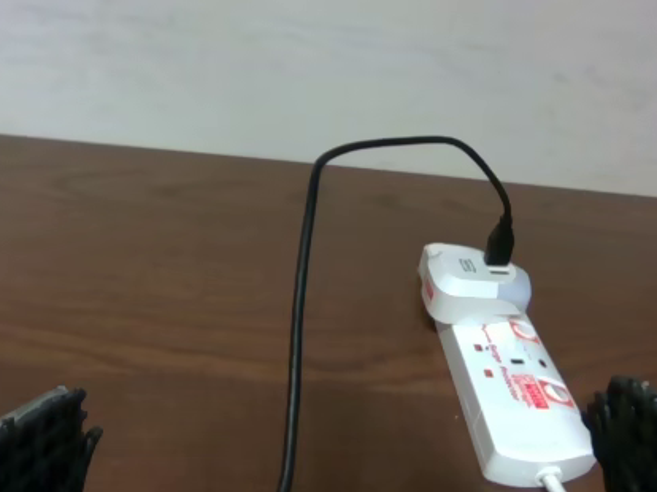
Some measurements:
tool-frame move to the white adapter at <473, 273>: right 3.7 inches / down 3.4 inches / forward 9.0 inches
